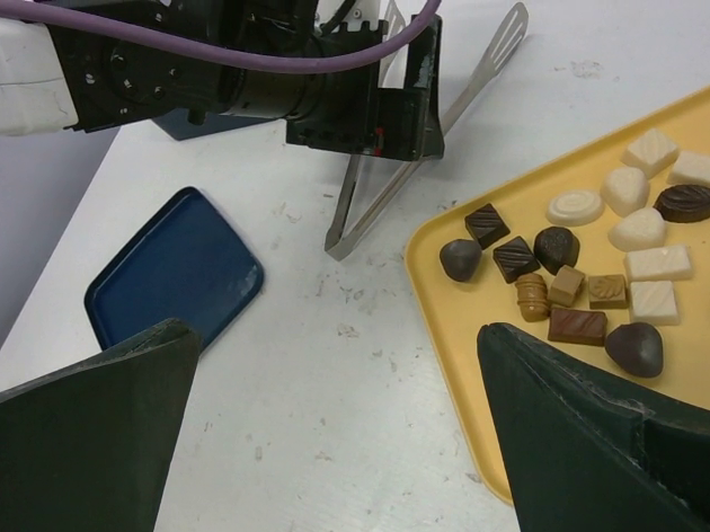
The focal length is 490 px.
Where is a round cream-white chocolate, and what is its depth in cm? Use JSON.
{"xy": [576, 207], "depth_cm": 34.7}
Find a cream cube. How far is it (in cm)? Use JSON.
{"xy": [649, 154], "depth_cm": 33.5}
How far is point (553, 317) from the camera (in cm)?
32.3
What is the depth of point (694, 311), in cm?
30.1
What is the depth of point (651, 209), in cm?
32.2
